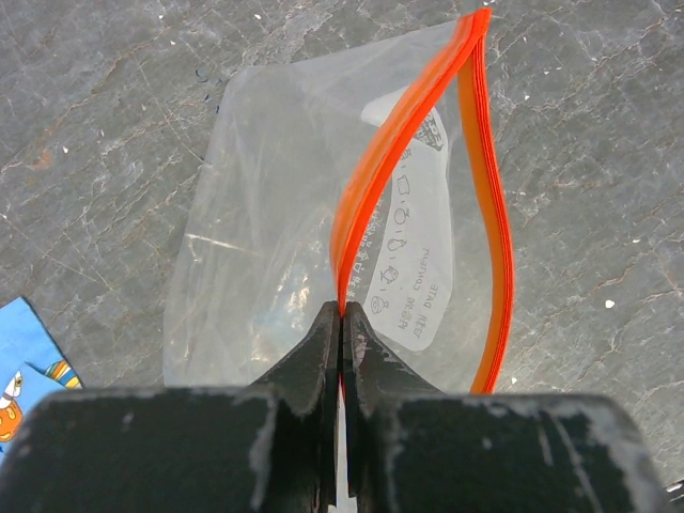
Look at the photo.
**What distance separates the spot at (89, 244) from the camera? (in inches)**
about 13.1 inches

**Looking at this photo, what's the depth of the spot at (219, 141)? (in inches)**
about 13.1 inches

**Checking: how far is the spot at (93, 258) from my camera right now? (in inches)**
about 13.0 inches

**What distance separates the spot at (214, 67) from the spot at (93, 258)? (in inches)**
about 7.1 inches

